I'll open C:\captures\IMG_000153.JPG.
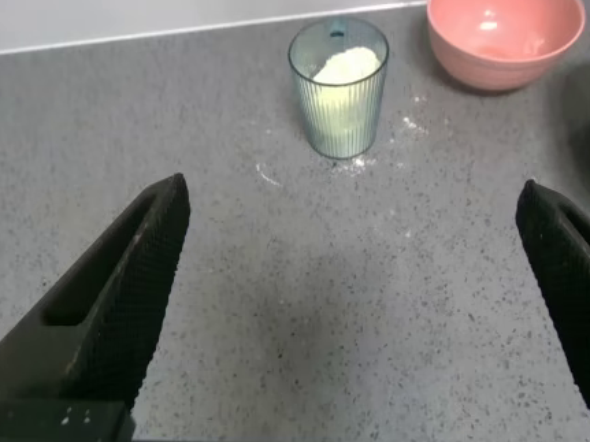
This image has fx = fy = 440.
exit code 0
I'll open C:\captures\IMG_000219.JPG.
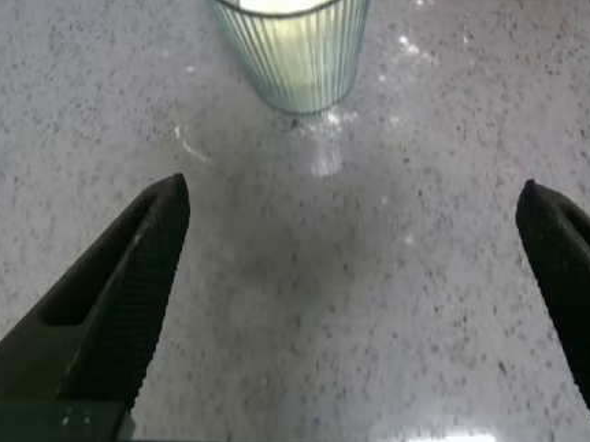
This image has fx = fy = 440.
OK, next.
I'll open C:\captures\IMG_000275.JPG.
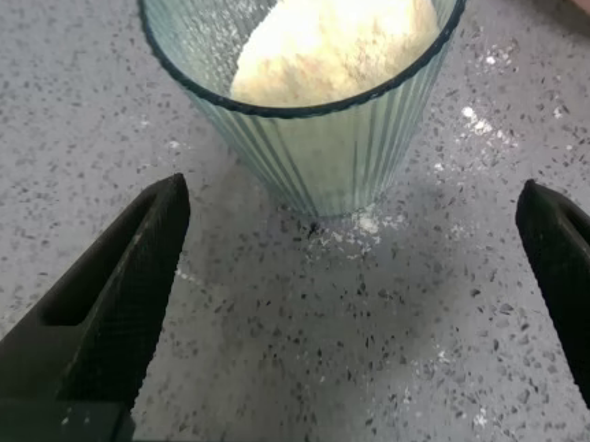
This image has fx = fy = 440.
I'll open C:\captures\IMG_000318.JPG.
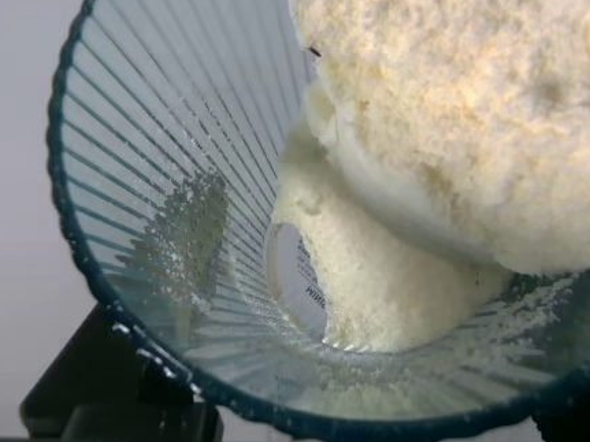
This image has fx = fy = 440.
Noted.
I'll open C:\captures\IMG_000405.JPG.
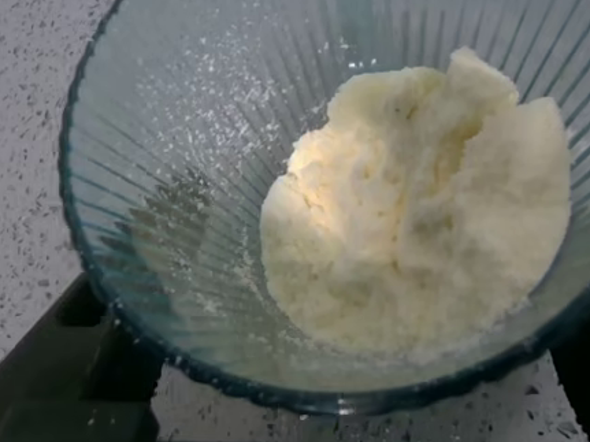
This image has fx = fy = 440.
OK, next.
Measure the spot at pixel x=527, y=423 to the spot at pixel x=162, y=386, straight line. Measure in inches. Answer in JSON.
{"answer_in": 4.9}
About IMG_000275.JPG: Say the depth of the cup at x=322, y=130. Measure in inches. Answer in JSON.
{"answer_in": 4.1}
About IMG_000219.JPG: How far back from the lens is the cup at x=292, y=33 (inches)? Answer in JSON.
{"answer_in": 7.5}
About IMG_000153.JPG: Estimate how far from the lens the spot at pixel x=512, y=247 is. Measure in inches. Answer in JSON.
{"answer_in": 14.8}
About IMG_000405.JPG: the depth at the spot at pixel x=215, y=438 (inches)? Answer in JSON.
{"answer_in": 6.0}
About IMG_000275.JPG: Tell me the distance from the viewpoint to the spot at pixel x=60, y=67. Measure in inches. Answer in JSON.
{"answer_in": 9.8}
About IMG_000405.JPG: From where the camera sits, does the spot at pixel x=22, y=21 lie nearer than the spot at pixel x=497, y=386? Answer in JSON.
{"answer": false}
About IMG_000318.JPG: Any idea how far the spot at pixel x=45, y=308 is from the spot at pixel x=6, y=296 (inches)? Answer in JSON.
{"answer_in": 1.4}
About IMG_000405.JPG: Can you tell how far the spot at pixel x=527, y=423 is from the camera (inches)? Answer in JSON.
{"answer_in": 5.3}
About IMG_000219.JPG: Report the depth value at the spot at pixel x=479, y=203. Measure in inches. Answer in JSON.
{"answer_in": 10.3}
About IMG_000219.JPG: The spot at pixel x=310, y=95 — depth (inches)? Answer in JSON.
{"answer_in": 10.1}
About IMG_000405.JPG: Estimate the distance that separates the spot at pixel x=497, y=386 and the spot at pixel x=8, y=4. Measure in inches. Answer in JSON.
{"answer_in": 12.0}
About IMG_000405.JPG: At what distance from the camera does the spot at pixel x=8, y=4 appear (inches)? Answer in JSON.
{"answer_in": 9.8}
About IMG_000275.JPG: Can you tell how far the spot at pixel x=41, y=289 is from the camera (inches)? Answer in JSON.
{"answer_in": 8.4}
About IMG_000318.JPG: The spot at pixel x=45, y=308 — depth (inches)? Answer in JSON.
{"answer_in": 15.4}
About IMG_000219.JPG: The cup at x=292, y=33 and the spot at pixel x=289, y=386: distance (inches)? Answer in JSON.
{"answer_in": 7.3}
